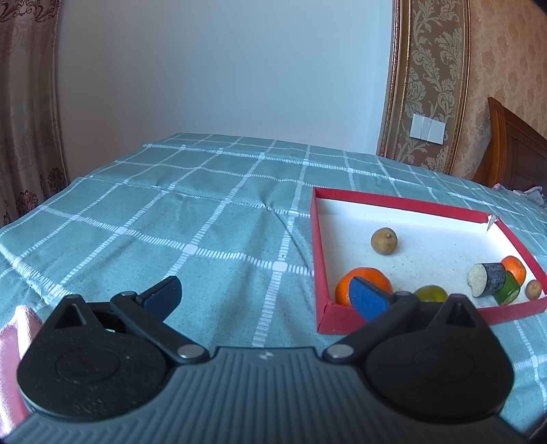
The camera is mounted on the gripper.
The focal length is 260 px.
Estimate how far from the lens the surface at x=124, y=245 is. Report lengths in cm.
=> 23.4 cm
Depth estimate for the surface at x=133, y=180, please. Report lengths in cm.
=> 37.2 cm
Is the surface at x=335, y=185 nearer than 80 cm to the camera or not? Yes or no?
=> yes
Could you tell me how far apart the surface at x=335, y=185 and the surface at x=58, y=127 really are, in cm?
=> 102.2 cm
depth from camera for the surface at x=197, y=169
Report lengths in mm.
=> 434 mm
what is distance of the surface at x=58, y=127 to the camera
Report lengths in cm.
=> 70.8 cm
